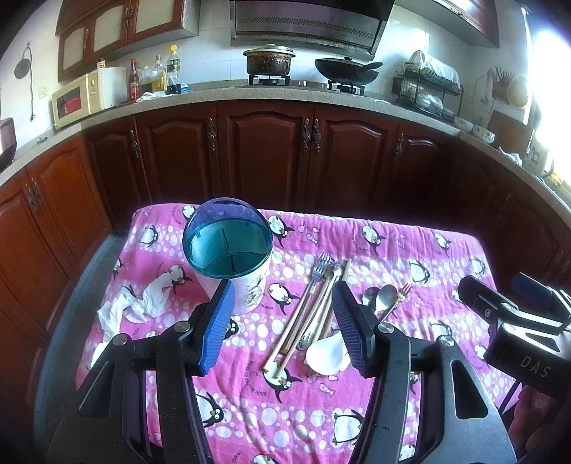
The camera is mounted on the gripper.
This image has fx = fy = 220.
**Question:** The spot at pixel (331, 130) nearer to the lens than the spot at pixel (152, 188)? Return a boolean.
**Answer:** true

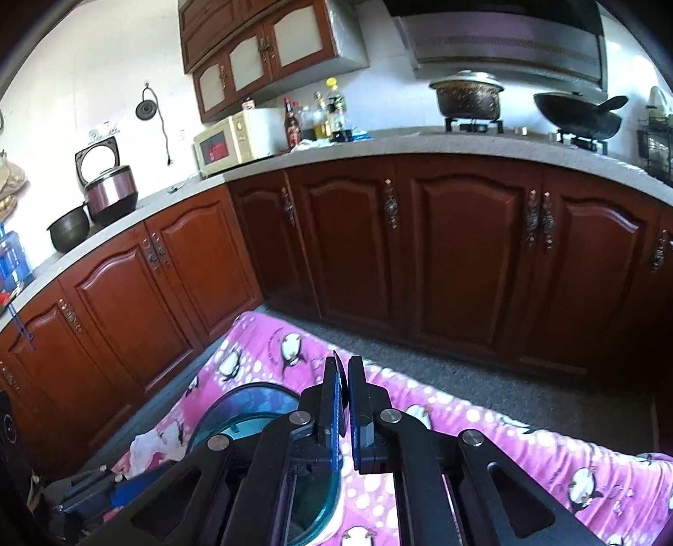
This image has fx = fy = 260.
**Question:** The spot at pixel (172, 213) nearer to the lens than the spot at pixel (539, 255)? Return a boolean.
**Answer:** false

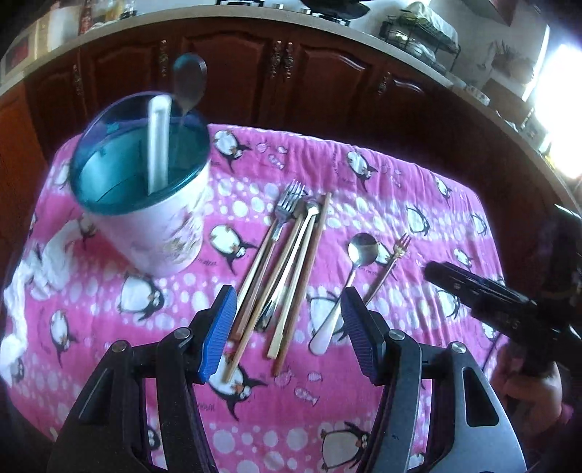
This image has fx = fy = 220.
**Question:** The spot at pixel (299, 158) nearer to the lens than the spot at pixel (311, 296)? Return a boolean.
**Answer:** false

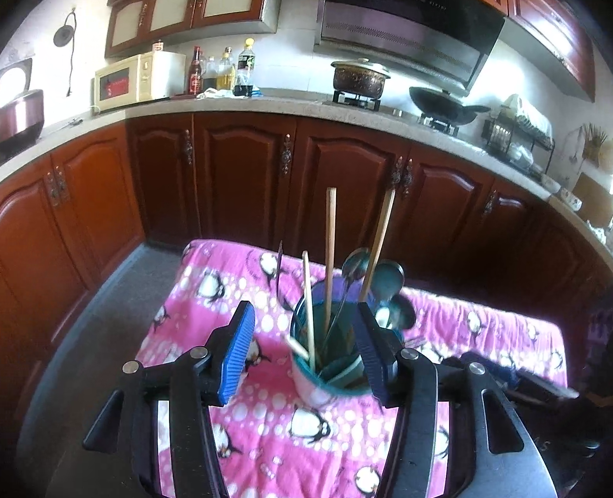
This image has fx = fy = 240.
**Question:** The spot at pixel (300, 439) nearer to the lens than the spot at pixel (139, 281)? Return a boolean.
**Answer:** true

